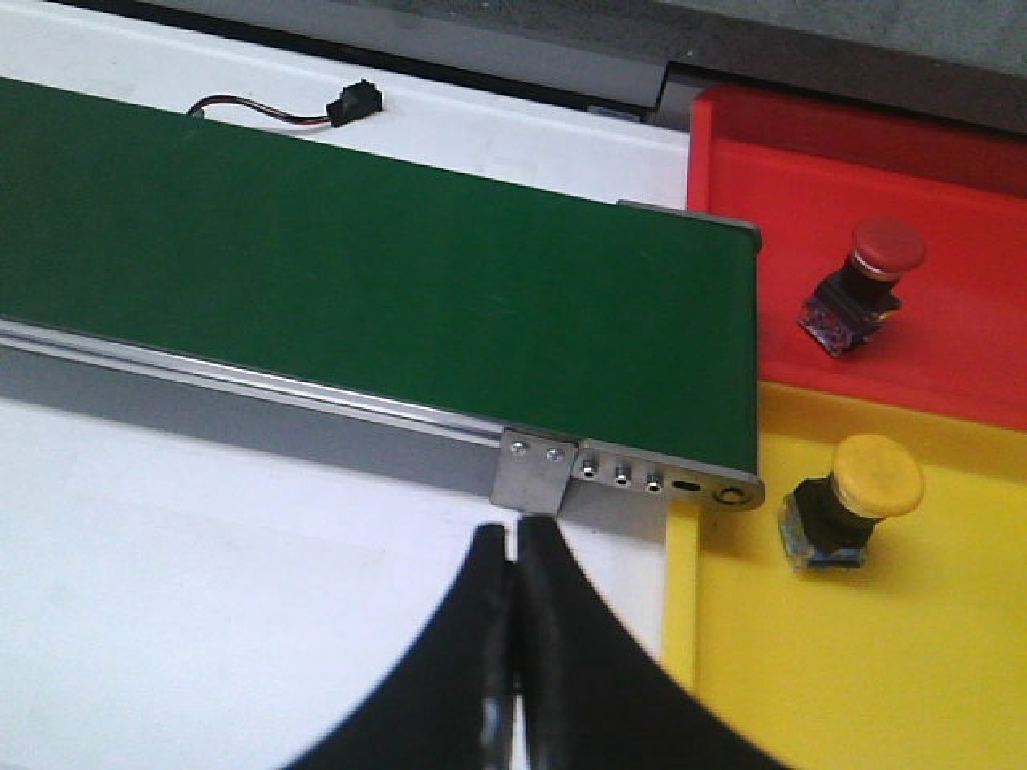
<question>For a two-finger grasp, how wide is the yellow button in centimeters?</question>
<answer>Approx. 3.6cm</answer>
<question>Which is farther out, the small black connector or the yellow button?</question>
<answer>The small black connector</answer>
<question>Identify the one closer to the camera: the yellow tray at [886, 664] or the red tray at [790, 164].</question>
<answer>The yellow tray</answer>
